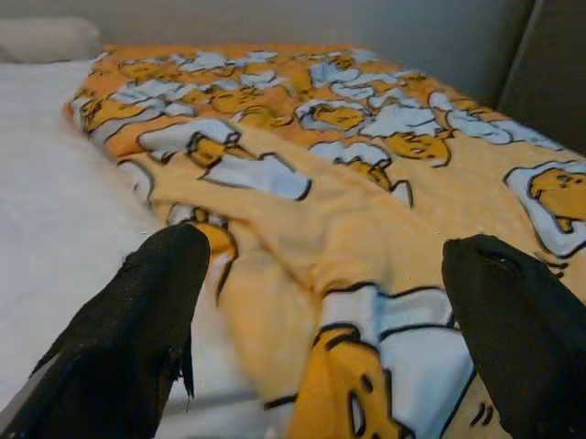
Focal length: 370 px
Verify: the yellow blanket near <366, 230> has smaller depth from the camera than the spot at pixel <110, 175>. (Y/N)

Y.

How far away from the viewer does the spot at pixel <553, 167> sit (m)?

0.577

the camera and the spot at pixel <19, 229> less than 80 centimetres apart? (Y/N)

Y.

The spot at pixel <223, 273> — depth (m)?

0.332

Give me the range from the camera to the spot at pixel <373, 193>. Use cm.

48.5

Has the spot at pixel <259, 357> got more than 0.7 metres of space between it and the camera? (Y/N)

N.

